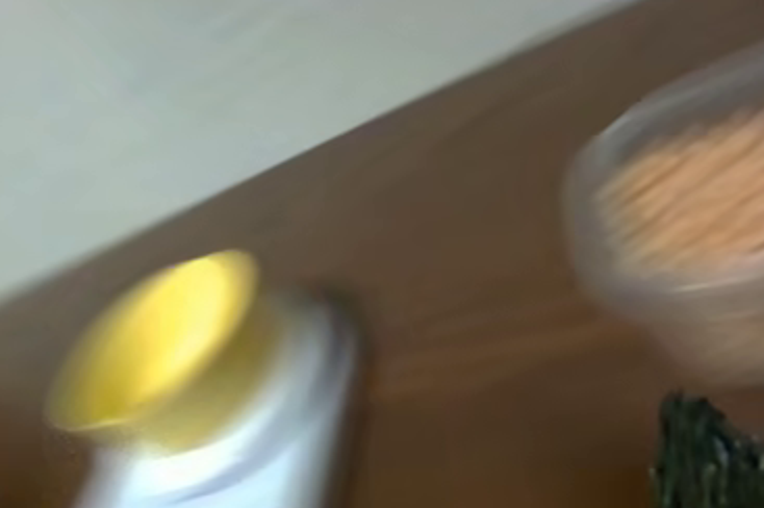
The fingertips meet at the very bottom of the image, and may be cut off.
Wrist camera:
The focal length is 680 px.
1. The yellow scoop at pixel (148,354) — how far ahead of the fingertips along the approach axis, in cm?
25.7cm
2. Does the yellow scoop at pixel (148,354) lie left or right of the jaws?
Left
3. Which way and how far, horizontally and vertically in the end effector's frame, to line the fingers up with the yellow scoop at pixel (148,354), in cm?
9.0cm left, 15.2cm down
